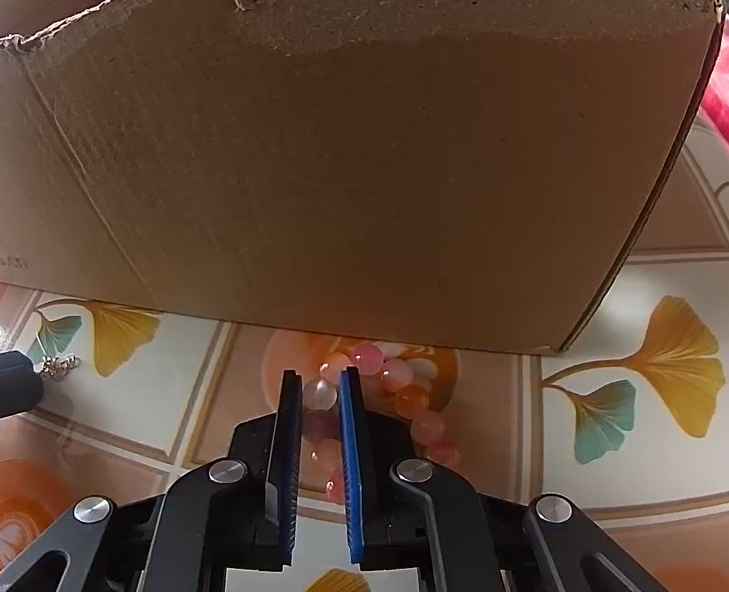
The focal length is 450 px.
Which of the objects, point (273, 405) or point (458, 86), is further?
point (273, 405)

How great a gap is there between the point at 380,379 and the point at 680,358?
0.103 meters

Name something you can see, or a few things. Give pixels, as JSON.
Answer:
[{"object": "bead bracelet", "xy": [388, 396]}]

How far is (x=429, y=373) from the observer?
130 mm

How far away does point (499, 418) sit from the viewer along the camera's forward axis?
12.2 centimetres

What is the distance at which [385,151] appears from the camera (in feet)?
0.257

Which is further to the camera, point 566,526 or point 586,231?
point 586,231

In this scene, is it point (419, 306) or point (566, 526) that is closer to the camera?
point (566, 526)

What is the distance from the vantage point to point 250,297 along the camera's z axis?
0.129 meters

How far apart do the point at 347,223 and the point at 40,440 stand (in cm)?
13.0

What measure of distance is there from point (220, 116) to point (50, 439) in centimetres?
12.5

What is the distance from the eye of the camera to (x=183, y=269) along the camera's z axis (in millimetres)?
122

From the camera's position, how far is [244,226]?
0.102 m

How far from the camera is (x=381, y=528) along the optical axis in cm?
6.9

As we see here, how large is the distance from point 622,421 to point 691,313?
53 millimetres

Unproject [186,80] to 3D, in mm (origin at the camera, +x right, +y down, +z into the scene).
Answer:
(-31, -39, 68)

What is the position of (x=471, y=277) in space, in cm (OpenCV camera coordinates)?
(2.6, -0.4, 10.5)

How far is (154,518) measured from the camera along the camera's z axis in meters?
0.066
